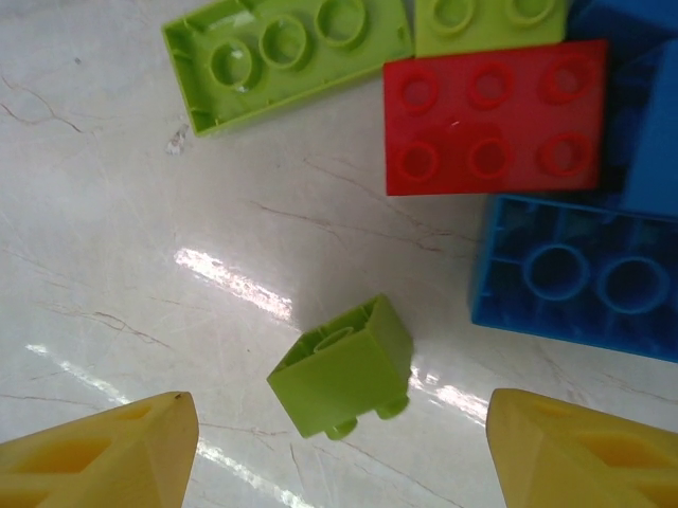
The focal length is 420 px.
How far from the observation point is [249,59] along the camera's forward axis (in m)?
0.111

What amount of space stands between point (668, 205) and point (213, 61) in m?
0.112

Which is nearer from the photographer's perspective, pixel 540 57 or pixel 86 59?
pixel 540 57

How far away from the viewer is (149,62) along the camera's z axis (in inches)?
5.19

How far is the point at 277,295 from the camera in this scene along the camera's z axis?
0.137 meters

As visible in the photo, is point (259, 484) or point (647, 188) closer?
point (647, 188)

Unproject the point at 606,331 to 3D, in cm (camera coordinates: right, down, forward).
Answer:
(6.3, 1.8, 9.6)

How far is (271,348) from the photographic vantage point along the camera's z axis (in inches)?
5.54

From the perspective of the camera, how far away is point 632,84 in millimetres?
84

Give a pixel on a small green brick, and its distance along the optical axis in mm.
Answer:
(341, 366), 102 mm

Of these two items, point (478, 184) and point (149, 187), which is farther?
point (149, 187)

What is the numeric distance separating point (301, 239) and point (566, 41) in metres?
0.084

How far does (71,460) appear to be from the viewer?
7.1 cm

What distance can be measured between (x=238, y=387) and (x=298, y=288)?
4.4 centimetres

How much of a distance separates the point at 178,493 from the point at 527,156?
10.4 cm

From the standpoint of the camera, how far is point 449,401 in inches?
5.11

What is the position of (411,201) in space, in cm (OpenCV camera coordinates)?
(2.3, -1.6, 12.1)

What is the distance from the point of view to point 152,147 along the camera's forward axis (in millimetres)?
137
